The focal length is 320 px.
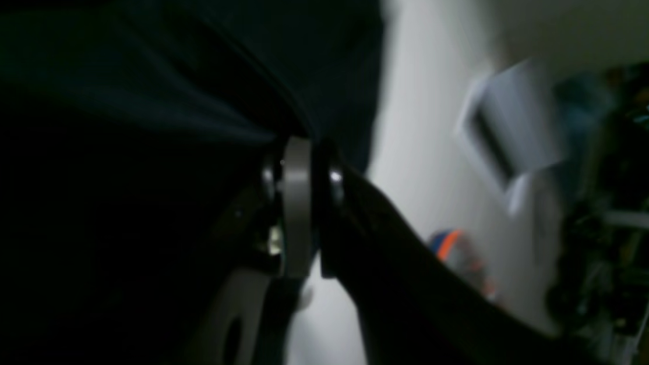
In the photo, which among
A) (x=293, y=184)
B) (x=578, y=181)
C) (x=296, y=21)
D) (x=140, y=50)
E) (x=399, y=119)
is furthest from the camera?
(x=578, y=181)

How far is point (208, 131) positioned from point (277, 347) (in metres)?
0.160

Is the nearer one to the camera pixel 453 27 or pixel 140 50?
pixel 140 50

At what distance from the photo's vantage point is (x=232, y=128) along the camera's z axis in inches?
8.21

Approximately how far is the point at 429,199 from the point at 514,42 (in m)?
0.271

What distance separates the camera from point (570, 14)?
413mm

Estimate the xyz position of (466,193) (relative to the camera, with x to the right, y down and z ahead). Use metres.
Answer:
(0.184, 0.015, 0.426)

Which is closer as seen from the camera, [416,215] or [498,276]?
[416,215]

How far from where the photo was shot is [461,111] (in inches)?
16.52

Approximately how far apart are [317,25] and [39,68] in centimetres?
18.5

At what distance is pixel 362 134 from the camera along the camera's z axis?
28.5 cm

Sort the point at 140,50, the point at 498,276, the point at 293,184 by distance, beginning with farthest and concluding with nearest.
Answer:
the point at 498,276 > the point at 140,50 > the point at 293,184

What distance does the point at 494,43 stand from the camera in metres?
0.461

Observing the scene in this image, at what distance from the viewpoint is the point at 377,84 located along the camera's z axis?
11.77 inches

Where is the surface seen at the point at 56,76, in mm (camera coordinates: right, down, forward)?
(-134, -53, 152)

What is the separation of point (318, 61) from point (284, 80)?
0.039 metres

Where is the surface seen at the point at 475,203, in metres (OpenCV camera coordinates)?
(0.203, 0.029, 0.442)

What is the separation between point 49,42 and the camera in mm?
151

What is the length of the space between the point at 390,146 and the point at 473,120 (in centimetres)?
17.9

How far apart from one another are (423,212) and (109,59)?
0.314 metres

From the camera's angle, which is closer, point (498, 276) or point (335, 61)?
point (335, 61)

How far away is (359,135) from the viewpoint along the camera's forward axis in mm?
284

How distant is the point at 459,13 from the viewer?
413mm
